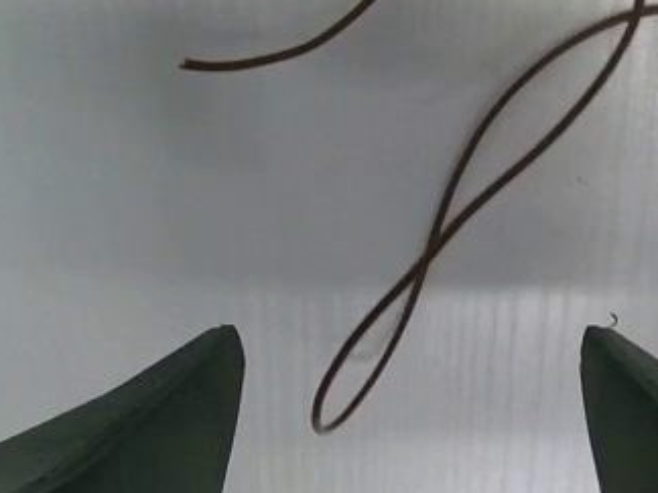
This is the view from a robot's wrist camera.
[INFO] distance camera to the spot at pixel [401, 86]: 16cm
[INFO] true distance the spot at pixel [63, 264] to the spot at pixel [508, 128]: 11cm
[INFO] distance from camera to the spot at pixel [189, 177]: 18cm
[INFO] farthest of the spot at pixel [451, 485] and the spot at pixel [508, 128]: the spot at pixel [451, 485]
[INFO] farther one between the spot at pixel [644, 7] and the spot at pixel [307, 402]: the spot at pixel [307, 402]
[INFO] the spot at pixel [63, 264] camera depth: 19cm
